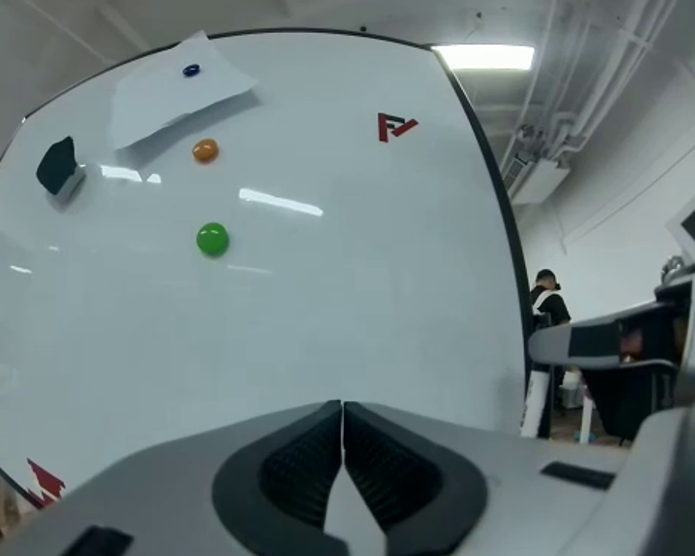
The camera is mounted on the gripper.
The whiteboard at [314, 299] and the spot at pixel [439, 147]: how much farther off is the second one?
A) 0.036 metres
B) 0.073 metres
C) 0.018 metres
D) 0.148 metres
B

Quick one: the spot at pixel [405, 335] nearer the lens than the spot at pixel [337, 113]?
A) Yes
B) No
A

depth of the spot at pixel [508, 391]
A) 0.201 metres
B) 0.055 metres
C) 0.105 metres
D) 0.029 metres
A

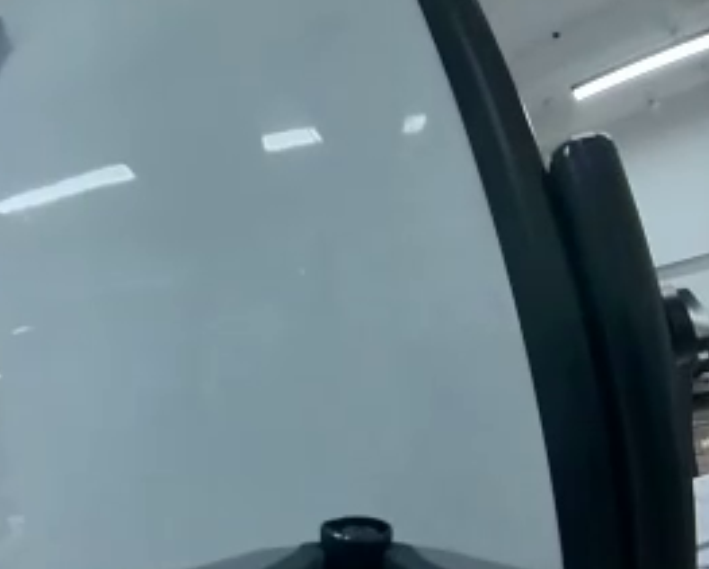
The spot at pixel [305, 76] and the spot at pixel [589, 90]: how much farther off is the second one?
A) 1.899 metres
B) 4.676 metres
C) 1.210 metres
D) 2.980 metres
D

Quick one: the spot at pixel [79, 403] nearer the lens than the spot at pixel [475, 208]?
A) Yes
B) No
B

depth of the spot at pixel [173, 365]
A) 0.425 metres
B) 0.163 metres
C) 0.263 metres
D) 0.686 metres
B

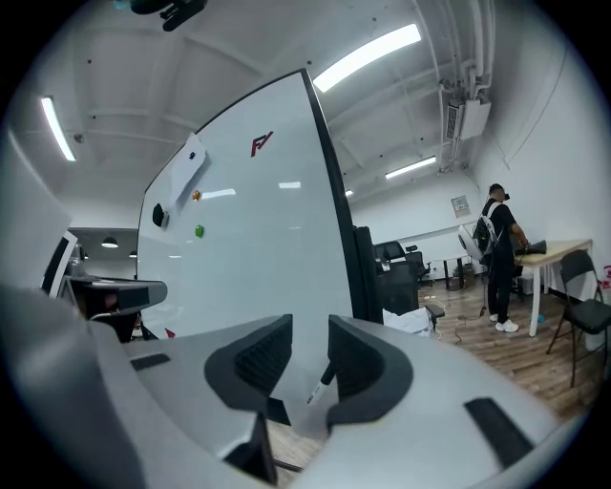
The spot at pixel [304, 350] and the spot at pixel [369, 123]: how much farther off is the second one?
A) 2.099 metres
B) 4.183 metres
A

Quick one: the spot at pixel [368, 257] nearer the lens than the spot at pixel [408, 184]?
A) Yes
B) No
A

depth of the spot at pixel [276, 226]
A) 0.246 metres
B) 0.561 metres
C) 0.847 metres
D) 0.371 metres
A

